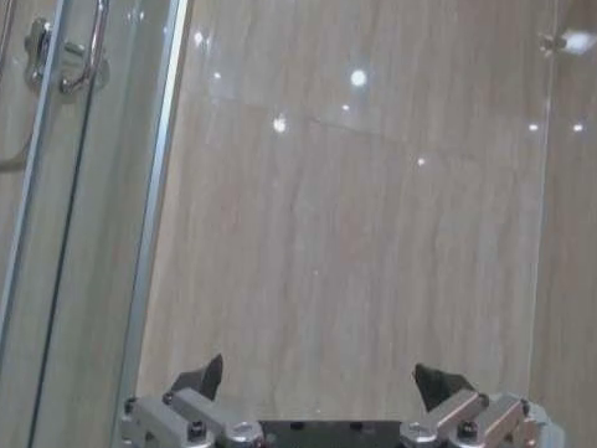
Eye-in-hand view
Operator: Depth reading at the spot at pixel x=351, y=154? No need to be exact.
Robot: 1.13 m.
Operator: please estimate depth for the spot at pixel x=389, y=142
No need to be exact.
Robot: 1.14 m.
Operator: Which is the more faraway one, the spot at pixel x=330, y=396 or the spot at pixel x=448, y=107?
Robot: The spot at pixel x=448, y=107.
